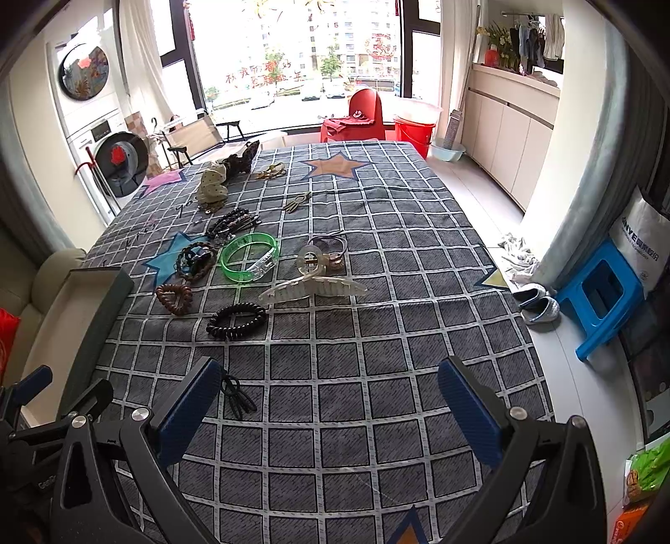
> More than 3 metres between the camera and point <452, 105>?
No.
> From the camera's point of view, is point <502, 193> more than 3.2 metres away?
No.
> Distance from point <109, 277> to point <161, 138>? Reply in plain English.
Point <161, 138> and point <109, 277> sit about 1.83 metres from each other.
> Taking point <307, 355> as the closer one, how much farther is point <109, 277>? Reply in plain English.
Along the depth axis, point <109, 277> lies beyond point <307, 355> by 0.06 metres.
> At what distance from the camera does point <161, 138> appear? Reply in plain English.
The distance from the camera to point <161, 138> is 1.41 metres.
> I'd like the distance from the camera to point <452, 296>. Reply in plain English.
In this image, the depth of point <452, 296> is roughly 0.26 metres.
